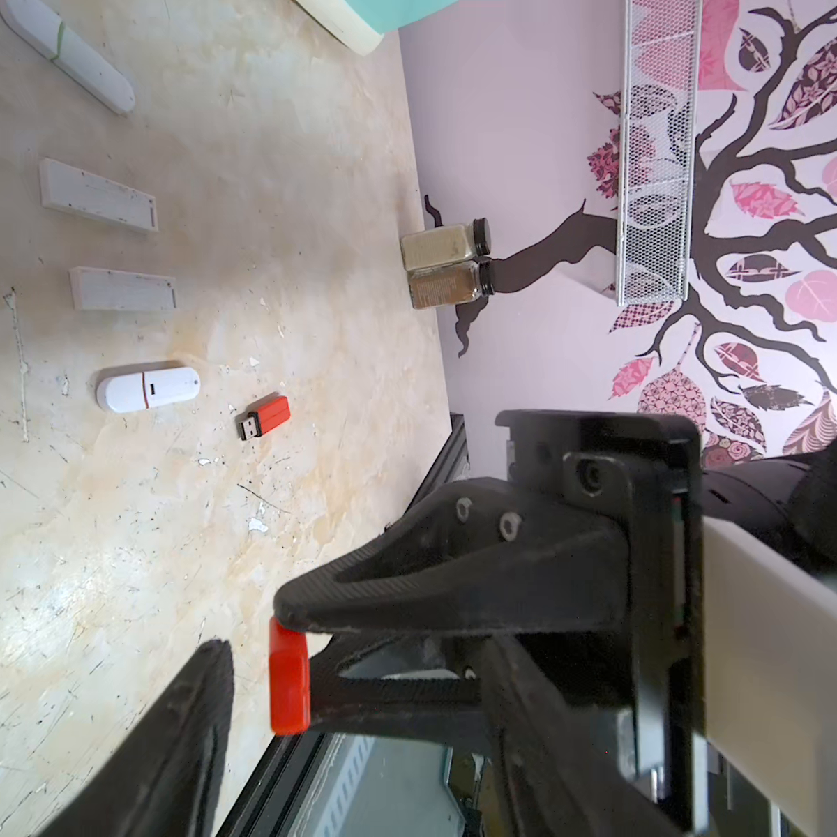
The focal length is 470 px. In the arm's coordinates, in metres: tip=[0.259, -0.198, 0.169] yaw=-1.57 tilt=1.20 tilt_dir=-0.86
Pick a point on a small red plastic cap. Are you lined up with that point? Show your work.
Small red plastic cap: pixel (289, 686)
Where the gripper would land, going straight down: (298, 656)
Gap right in the picture ≈ -0.002 m
Gap up in the picture ≈ -0.005 m
Picture right, in the arm's axes = (cos(yaw), sin(yaw)) = (cos(-1.57), sin(-1.57)) = (0.001, -1.000)
Picture up, in the arm's axes = (-sin(yaw), cos(yaw)) = (1.000, 0.001)
Move = gap right × picture right + gap up × picture up = -0.002 × (0.001, -1.000) + (-0.005) × (1.000, 0.001) = (-0.005, 0.002) m
New position = tip + move = (0.259, -0.198) + (-0.005, 0.002) = (0.254, -0.196) m
Length of the move = √((-0.005)² + 0.002²) = 0.005 m
Lined up (within 0.02 m)? 0.005 < 0.02, so yes
